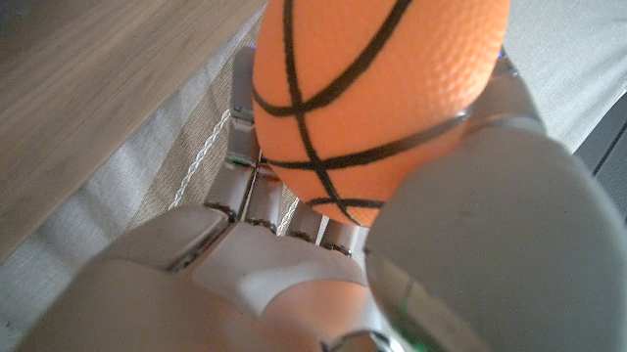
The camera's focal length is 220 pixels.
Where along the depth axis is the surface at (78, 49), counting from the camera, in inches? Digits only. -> 6.6
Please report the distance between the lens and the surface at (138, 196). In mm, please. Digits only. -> 300
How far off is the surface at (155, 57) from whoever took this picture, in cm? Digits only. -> 23.6
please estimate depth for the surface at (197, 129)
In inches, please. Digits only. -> 12.6
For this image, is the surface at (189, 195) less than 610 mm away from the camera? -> yes
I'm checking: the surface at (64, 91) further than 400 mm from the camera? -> no
